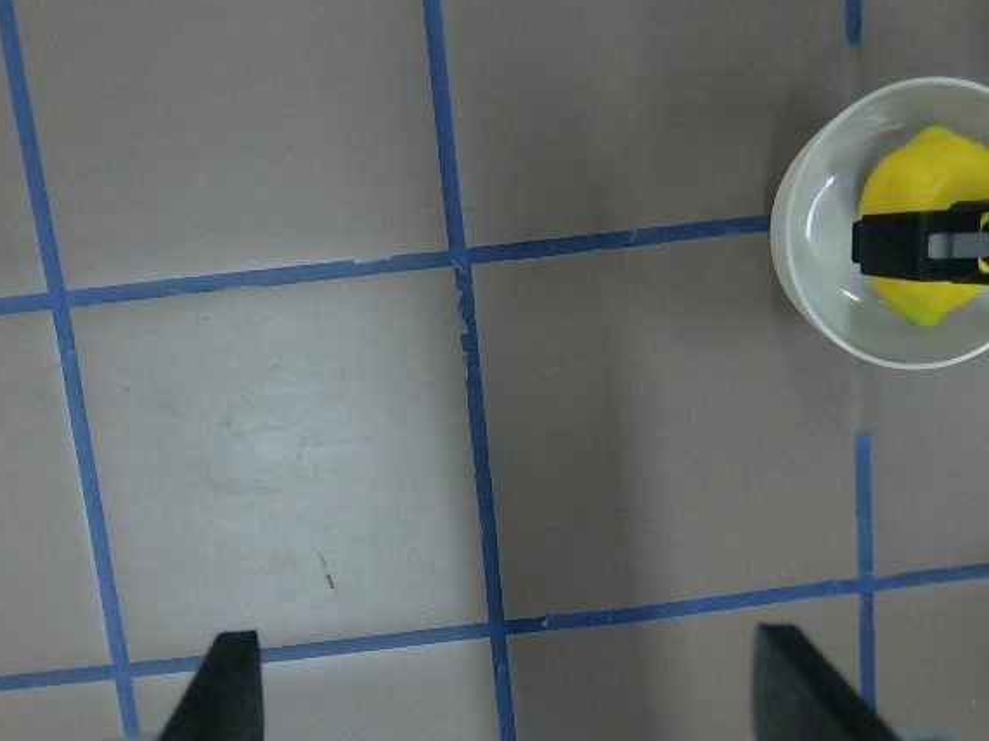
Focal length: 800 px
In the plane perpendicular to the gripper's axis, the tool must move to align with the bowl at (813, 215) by 206 mm right and 104 mm up.
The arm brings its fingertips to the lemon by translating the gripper 240 mm right, 123 mm up and 264 mm forward.
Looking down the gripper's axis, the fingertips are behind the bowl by 330 mm.
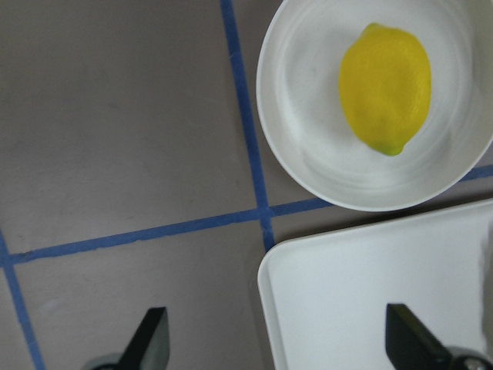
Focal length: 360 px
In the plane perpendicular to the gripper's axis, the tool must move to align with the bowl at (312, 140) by 42 mm right and 79 mm up.
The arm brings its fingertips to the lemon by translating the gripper 79 mm right, 124 mm up and 91 mm forward.
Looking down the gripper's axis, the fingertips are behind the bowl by 150 mm.
